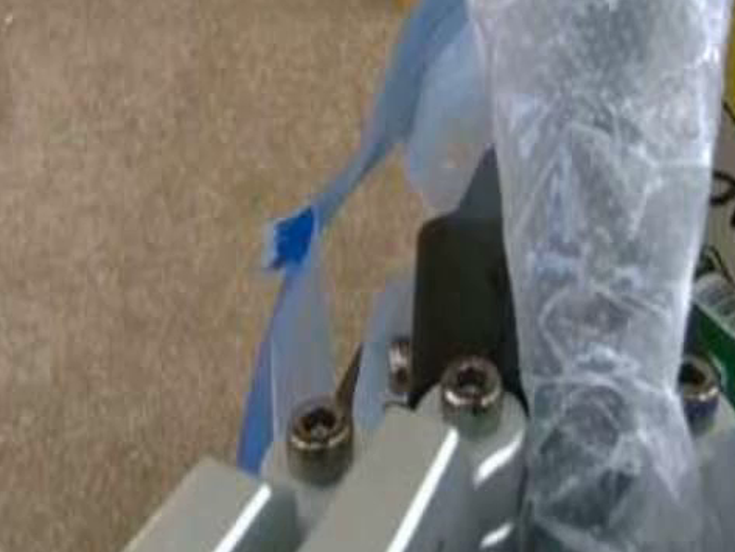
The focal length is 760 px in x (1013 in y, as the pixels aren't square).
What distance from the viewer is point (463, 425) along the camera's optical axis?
9.9cm

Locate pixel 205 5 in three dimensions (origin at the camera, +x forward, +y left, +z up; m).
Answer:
(0.639, 0.129, 0.168)

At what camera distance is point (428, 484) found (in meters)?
0.083

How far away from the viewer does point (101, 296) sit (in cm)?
49.8

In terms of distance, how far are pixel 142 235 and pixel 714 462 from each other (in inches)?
18.62

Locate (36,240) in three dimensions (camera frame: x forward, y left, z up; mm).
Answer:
(513, 205, 18)

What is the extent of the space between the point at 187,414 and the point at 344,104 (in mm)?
228

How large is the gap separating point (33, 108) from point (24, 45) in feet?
0.168

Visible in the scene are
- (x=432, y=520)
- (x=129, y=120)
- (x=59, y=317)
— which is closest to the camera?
(x=432, y=520)

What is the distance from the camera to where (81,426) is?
456mm

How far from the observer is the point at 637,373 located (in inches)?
3.61

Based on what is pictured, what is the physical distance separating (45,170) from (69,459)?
0.549 feet

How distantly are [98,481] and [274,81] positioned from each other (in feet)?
0.877

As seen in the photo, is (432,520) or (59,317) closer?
(432,520)

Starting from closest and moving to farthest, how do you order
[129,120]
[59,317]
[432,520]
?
[432,520]
[59,317]
[129,120]

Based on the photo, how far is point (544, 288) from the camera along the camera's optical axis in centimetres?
9.7

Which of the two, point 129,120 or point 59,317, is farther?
point 129,120

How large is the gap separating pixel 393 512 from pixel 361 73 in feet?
1.835

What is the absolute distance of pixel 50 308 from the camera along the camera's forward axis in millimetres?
490

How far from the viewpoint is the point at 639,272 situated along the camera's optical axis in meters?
0.092

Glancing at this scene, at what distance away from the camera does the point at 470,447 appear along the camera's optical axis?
0.098 m

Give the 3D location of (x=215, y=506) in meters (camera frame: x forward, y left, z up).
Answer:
(0.086, 0.016, -0.018)
